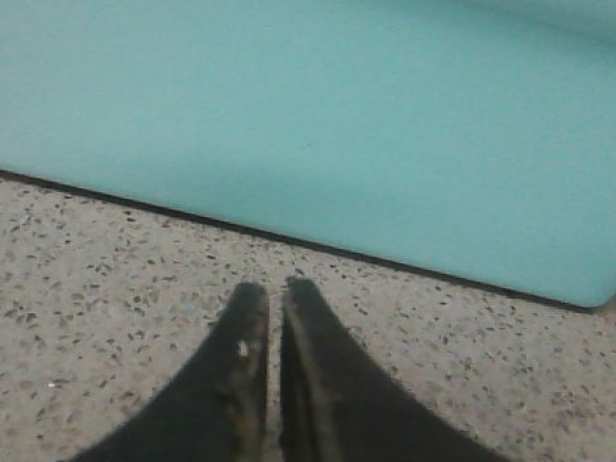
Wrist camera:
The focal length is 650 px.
Prompt: What's the camera depth reading for the spot at pixel (30, 148), in millimeters?
Response: 178 mm.

Prompt: What's the camera depth reading for the spot at pixel (604, 308), in millimeters?
Response: 230 mm.

Prompt: What's the camera depth reading for the spot at pixel (373, 128), in millimeters?
Response: 170 mm.

Prompt: What's the camera depth reading for the spot at pixel (92, 99), in millimeters?
Response: 166 mm.

Prompt: What's the camera depth reading for the spot at pixel (98, 308), in millimeters?
Response: 165 mm.

Prompt: What's the camera depth reading for the spot at pixel (427, 265), in millimeters?
Response: 208 mm.

Prompt: How far into the scene is the spot at pixel (560, 332), counting from the camera, in millimeters?
Response: 213 mm.

